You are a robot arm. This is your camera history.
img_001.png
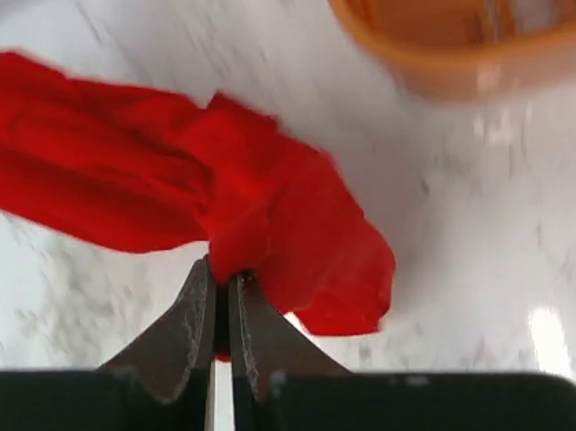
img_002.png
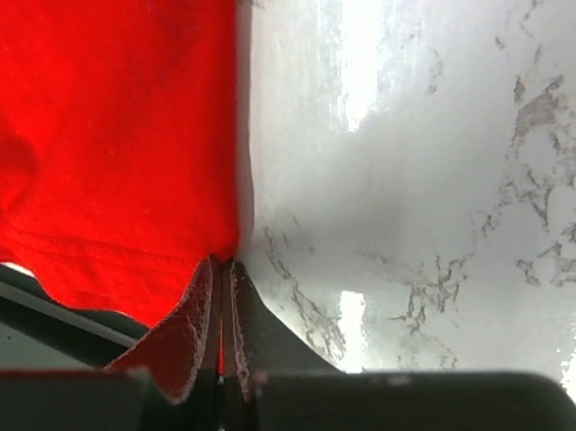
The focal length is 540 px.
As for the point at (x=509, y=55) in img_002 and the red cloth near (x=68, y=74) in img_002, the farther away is the red cloth near (x=68, y=74) in img_002.
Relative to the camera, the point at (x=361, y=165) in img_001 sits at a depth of 47.0 cm.
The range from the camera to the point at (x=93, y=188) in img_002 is 14.9 cm.
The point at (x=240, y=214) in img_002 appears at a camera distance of 14.1 cm.
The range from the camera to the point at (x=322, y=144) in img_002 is 11.9 cm.
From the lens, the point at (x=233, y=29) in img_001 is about 51.5 cm away.
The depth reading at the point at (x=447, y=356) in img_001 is 44.3 cm.
